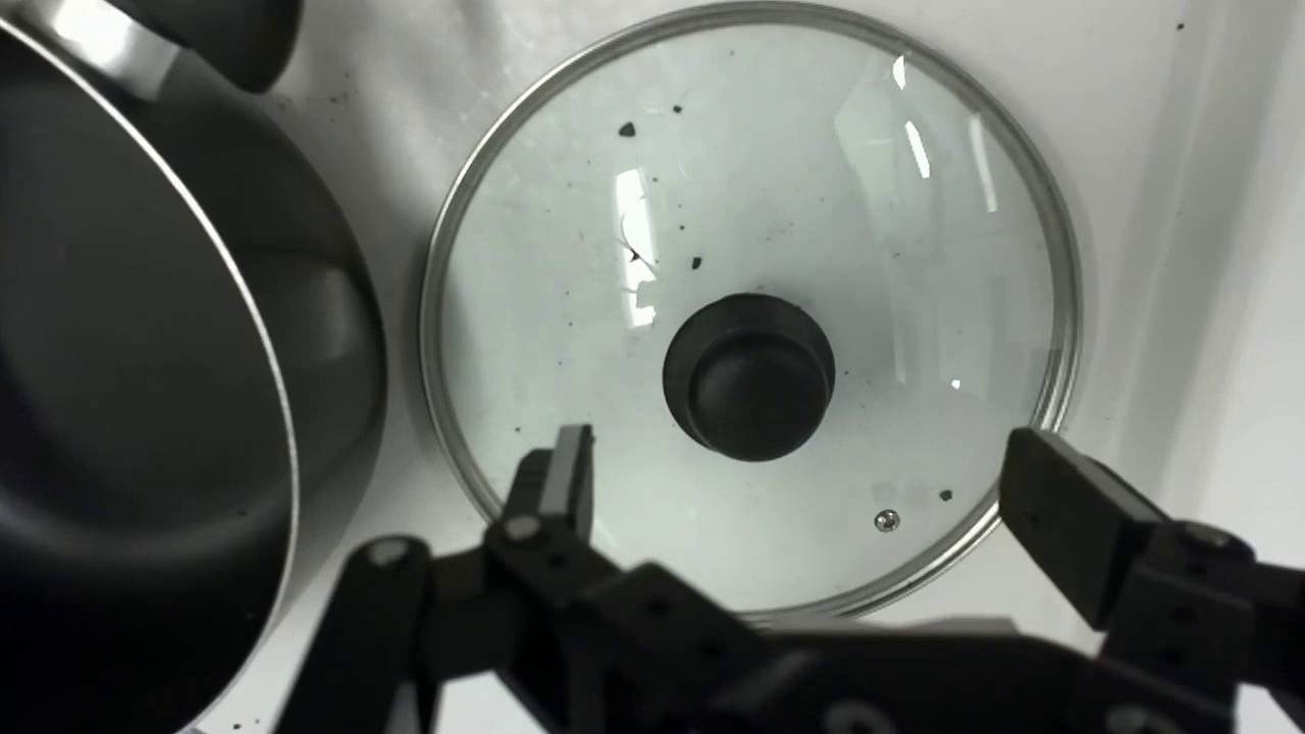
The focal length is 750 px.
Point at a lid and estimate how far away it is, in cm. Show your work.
Location: (754, 276)
Edge pixels: (458, 182), (1060, 414)
Size in pixels = sqrt((1060 - 458)^2 + (414 - 182)^2) = 645 px
Actual size: about 24.8 cm
Distance = focal length * actual size / size in pixels = 750 * 24.8 / 645 = 28.8 cm
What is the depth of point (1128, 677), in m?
0.078
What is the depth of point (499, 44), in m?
0.268
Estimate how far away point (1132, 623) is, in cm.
8.9
